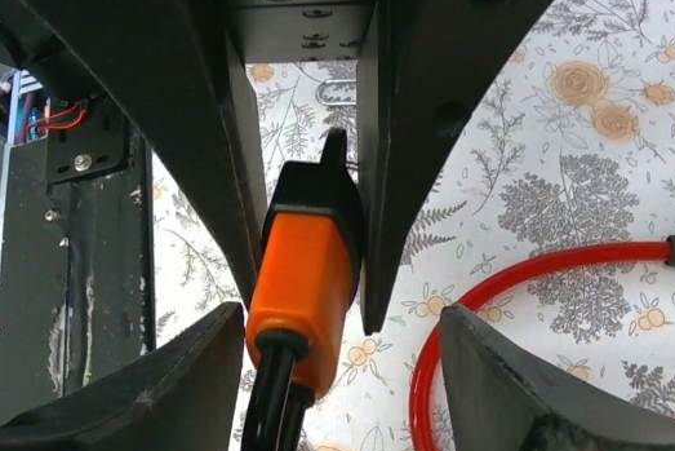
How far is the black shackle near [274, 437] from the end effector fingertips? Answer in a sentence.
The gap is 4.8 cm.
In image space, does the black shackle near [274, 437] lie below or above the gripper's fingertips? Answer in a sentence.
The black shackle near [274, 437] appears below the gripper's fingertips in the photo.
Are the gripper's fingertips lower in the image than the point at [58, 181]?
Yes.
